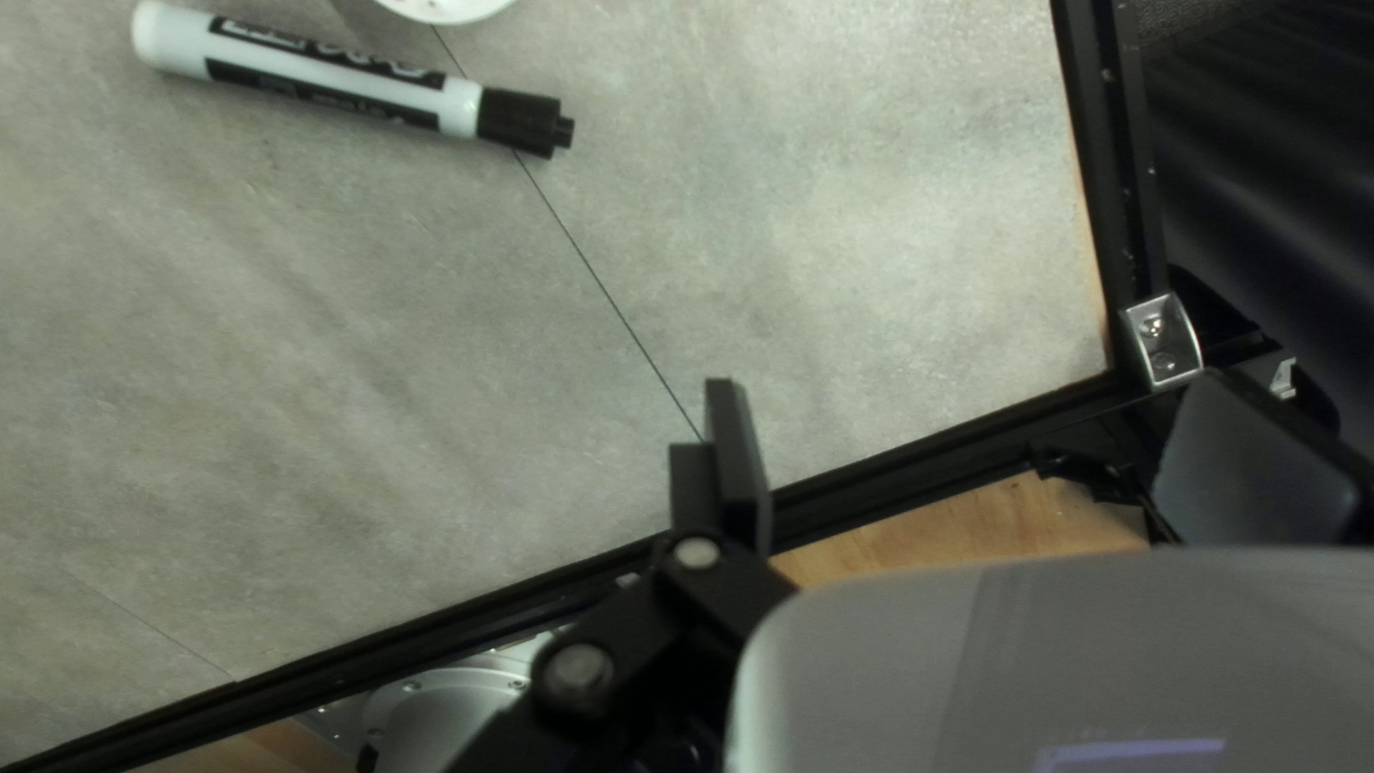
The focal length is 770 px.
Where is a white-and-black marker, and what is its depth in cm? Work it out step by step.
Position in the image: (207, 46)
Endpoints: (344, 109), (358, 53)
Apparent size = √((358 - 344)² + (109 - 53)²) = 58 px
True size ≈ 1.5 cm
Distance = focal length · true size / apparent size = 770 · 1.5 / 58 = 19.9 cm
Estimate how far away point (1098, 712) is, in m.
0.066
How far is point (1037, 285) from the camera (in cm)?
27.6
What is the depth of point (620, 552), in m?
0.345
